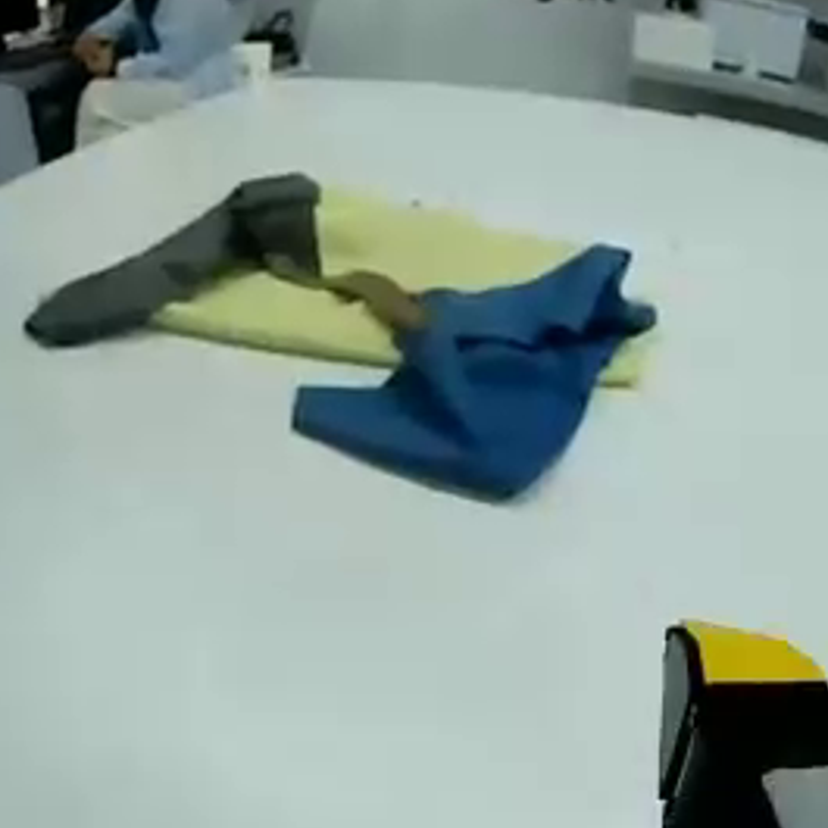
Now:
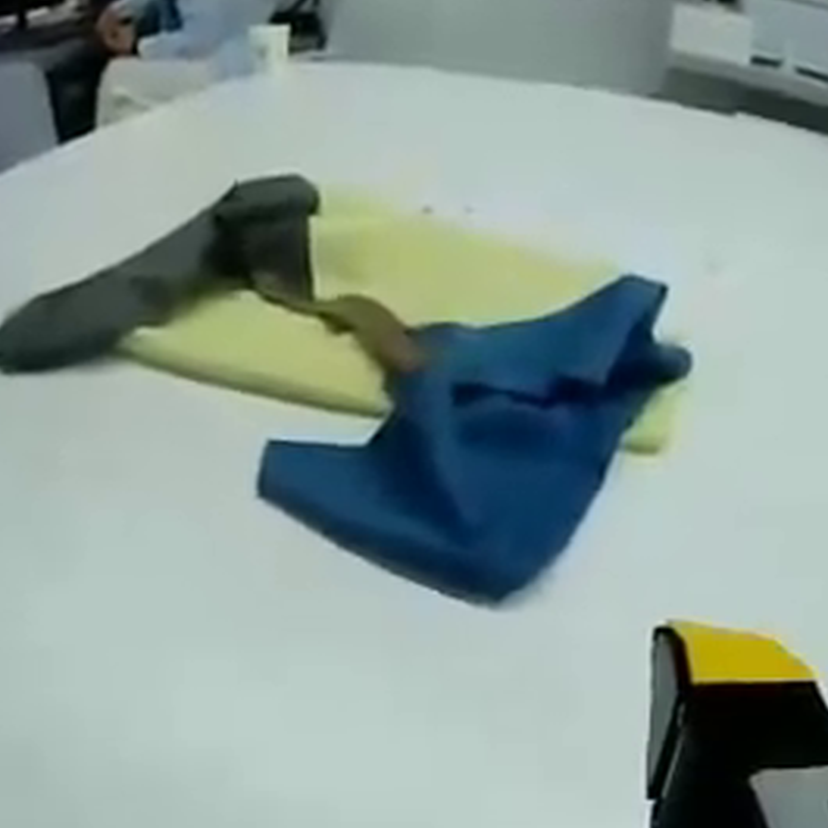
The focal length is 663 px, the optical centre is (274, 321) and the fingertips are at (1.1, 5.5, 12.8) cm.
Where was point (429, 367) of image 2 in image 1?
[432, 324]
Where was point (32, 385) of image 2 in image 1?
[72, 358]
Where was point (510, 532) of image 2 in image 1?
[511, 445]
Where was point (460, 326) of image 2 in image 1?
[456, 292]
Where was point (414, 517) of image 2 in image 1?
[429, 437]
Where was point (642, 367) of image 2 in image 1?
[612, 322]
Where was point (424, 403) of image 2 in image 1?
[431, 352]
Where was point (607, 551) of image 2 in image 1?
[593, 465]
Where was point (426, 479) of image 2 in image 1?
[438, 408]
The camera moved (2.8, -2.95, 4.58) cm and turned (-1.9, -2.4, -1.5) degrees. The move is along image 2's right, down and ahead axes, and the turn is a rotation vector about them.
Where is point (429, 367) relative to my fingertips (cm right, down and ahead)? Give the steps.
Match in image 1: (432, 324)
Lens distortion: small
With the camera's turn undone = (432, 324) rotated by (1.9, 2.4, 1.5) degrees = (462, 306)
Shift in y = 306 - 367 = -61 px
Pixels from centre = 306 - 321 = -15 px
Depth = (focal length * move down - pixels from centre * move ahead) / shift = (663 * (-2.95) - (-15) * 4.58) / (-61) = (-1955.85 - (-68.7)) / (-61) = -1887.15 / (-61) = 30.9 cm
Right of the camera: about 7.4 cm
Down from the camera: about 2.2 cm
Offset = (right, down, depth) - fingertips = (7.4, 2.2, 30.9) - (1.1, 5.5, 12.8) = (6.3, -3.3, 18.1) cm
Between the fingers? no
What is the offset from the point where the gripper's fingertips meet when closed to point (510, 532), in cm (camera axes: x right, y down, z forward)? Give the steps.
Match in image 1: (511, 445)
Lens distortion: too large to triangulate
Estimated depth: about 22.5 cm
Right of the camera: about 8.7 cm
Down from the camera: about 7.8 cm
Offset = (right, down, depth) - fingertips = (8.7, 7.8, 22.5) - (1.1, 5.5, 12.8) = (7.6, 2.3, 9.7) cm
Between the fingers? no
